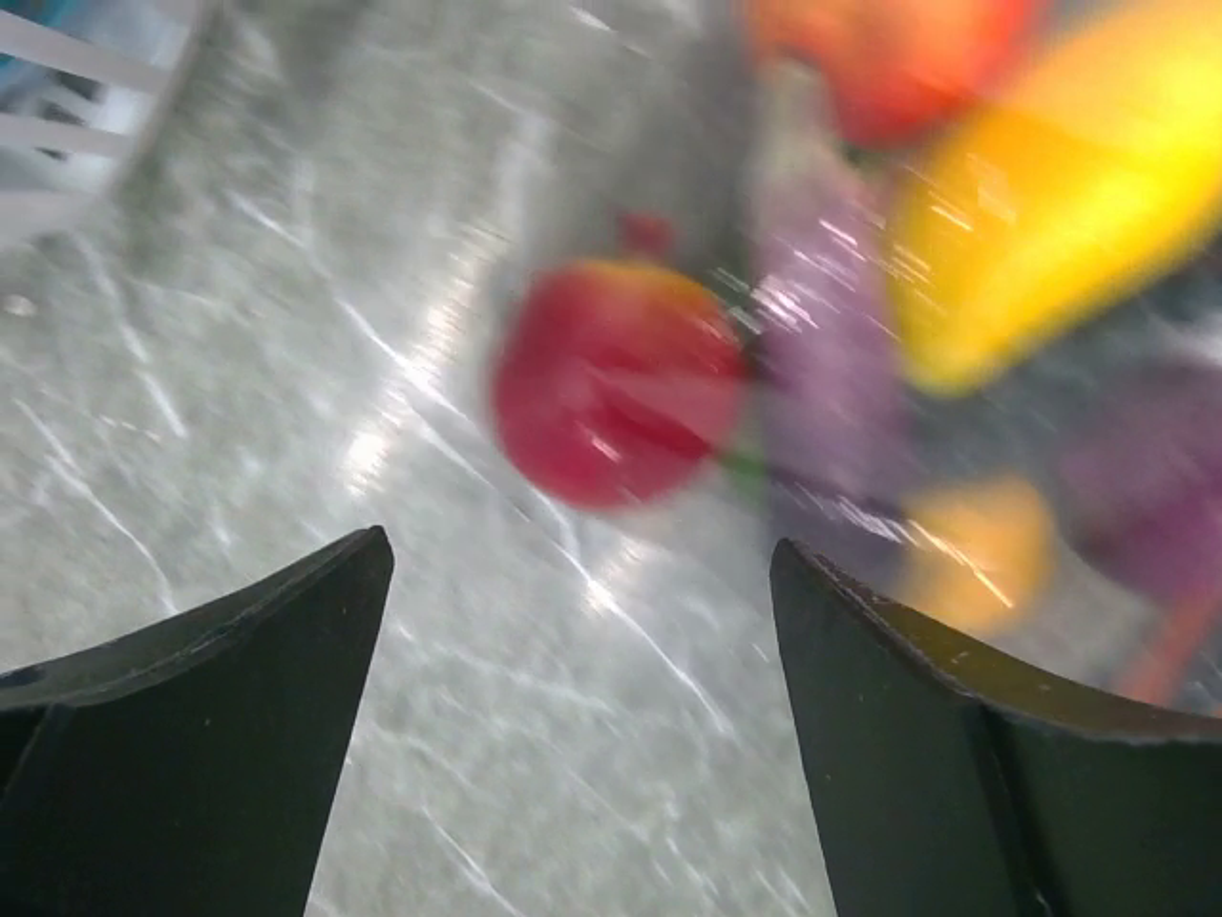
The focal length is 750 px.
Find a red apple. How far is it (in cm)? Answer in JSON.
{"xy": [617, 377], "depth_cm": 20.0}
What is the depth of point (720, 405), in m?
0.209
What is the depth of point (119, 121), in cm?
21.4
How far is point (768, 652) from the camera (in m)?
0.306
